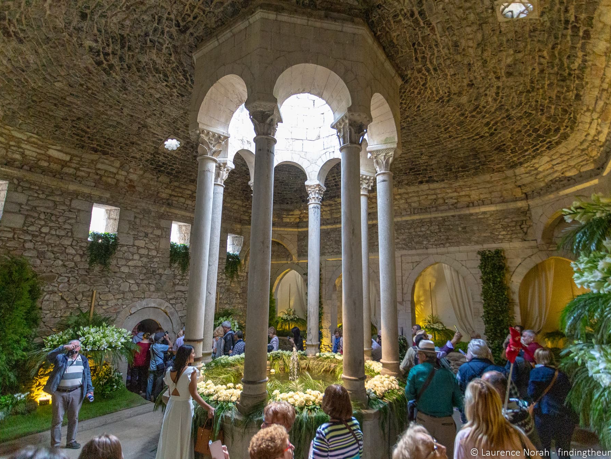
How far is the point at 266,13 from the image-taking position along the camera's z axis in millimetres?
4442

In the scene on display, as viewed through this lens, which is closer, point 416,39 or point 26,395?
point 416,39

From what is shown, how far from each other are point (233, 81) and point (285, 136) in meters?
3.10

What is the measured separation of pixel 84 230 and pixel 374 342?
729 centimetres

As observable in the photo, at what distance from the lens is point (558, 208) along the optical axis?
26.5 feet

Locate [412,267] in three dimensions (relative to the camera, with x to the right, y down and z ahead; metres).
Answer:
(3.46, 1.23, 10.71)

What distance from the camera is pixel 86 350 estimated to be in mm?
6658

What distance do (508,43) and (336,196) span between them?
24.1 feet

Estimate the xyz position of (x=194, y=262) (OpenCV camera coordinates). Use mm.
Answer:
(-1732, 523, 5295)

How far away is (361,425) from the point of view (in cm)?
378

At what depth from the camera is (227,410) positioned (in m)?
3.78

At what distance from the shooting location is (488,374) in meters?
2.79

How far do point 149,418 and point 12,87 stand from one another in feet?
20.2

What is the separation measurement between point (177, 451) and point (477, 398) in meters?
2.81

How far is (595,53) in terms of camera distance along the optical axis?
184 inches

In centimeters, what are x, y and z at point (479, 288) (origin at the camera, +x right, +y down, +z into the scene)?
(500, 168, 948)

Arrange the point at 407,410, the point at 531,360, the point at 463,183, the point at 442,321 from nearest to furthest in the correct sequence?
1. the point at 407,410
2. the point at 531,360
3. the point at 463,183
4. the point at 442,321

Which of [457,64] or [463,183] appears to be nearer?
[457,64]

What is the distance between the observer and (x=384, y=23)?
477 cm

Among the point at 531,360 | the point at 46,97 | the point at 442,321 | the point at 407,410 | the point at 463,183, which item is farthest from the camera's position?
the point at 442,321

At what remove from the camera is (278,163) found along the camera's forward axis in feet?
25.9

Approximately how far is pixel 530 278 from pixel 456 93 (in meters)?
6.95

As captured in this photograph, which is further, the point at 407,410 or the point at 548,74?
the point at 548,74
